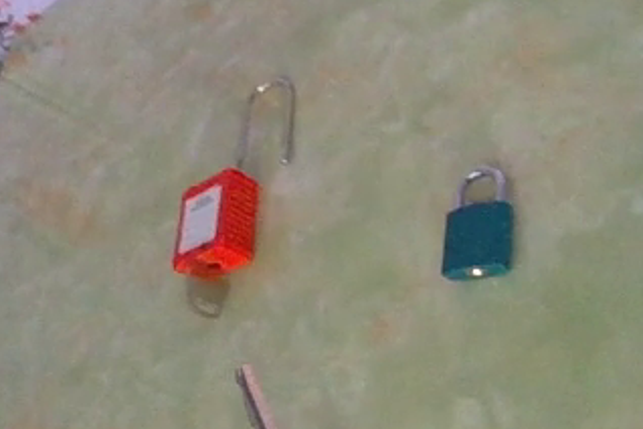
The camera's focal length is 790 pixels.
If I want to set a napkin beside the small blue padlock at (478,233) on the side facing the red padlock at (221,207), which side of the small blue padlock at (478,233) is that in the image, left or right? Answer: left
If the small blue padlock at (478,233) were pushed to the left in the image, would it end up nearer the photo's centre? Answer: yes
